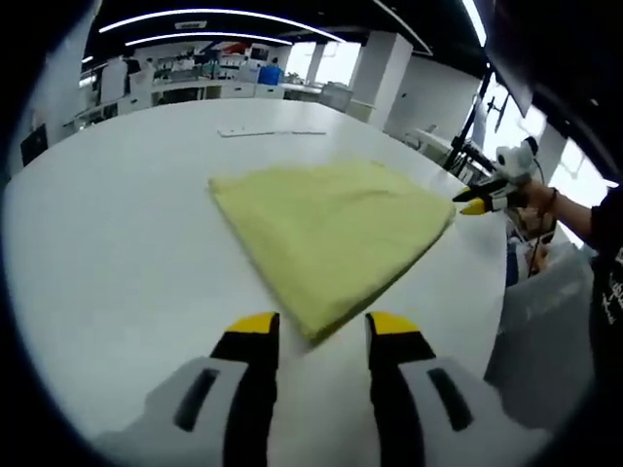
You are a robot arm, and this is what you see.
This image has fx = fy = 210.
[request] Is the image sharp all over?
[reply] No, it's somewhat soft and blurry, with dark fisheye vignetting at the corners.
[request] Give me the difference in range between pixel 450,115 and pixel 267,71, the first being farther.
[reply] Something like 59.3 in.
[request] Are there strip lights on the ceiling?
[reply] Yes, several bright strip lights are on the ceiling.
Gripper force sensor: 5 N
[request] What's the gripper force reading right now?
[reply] 5 N
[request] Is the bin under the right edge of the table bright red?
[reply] No, it's grey.
